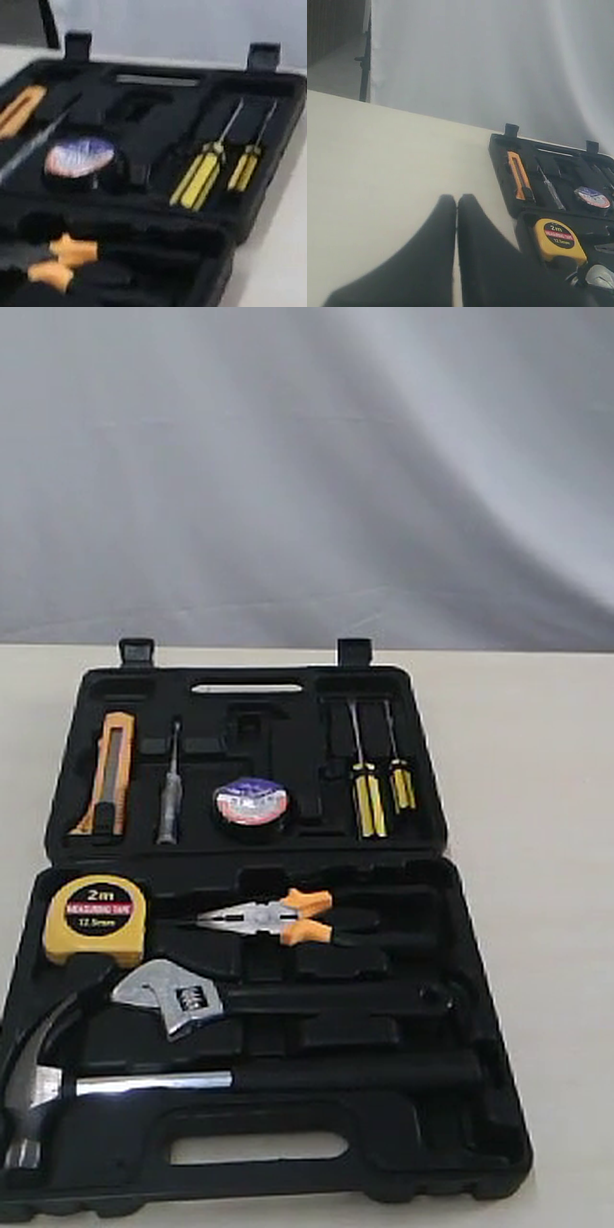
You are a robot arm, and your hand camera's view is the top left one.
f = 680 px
Query: Does the gap between the lens and the spot at pixel <214, 150> exceed 200 mm? Write 1 for yes and 0 for no.
Result: 1
Query: Quick sanity check: the spot at pixel <295, 264> more than 200 mm out from the camera? Write 1 for yes and 0 for no.
Result: 1
Query: How far from the camera would you say the toolbox @ <281, 141> is (millimetres)?
Result: 515 mm
Query: For this image, determine the depth of the spot at pixel <114, 213>. Report lengths in millimetres.
Result: 443 mm
